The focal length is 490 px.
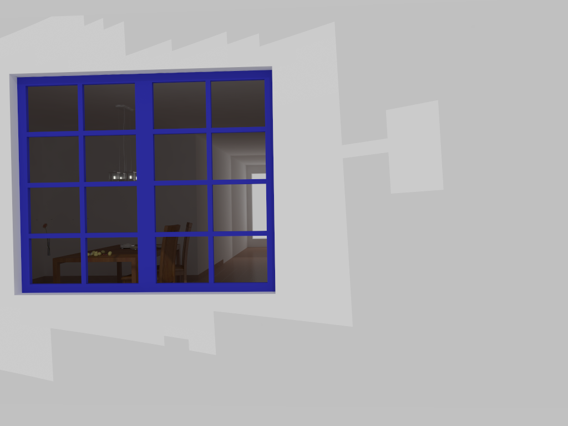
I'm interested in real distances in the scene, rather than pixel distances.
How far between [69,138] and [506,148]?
24.6 feet

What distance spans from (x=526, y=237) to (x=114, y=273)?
7.07 metres

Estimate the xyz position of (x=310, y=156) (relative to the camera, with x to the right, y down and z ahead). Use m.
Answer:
(0.16, -0.36, 3.08)

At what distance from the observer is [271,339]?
3.11 metres

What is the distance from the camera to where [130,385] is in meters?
3.16

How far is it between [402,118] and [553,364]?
5.81 feet

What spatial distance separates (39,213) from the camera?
27.6 ft

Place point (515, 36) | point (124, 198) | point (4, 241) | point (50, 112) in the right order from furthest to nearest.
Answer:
point (124, 198), point (50, 112), point (4, 241), point (515, 36)

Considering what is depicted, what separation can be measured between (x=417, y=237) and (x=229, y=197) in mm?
8998

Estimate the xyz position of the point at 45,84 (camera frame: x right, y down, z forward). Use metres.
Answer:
(-1.57, -0.85, 3.24)

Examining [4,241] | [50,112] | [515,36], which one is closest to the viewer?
[515,36]

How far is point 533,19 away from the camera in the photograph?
299 centimetres

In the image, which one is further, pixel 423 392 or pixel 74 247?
pixel 74 247

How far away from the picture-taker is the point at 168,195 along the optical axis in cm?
840

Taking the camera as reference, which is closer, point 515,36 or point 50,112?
point 515,36

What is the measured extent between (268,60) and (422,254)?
1546mm

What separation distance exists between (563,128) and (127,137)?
7015 millimetres

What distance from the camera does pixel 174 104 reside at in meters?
5.88

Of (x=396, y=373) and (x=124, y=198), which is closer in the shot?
(x=396, y=373)

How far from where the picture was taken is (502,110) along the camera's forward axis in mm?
3009

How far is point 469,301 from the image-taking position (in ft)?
9.97

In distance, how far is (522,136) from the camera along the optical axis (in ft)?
9.86

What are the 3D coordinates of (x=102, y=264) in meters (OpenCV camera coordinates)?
(-3.13, 0.88, 8.48)
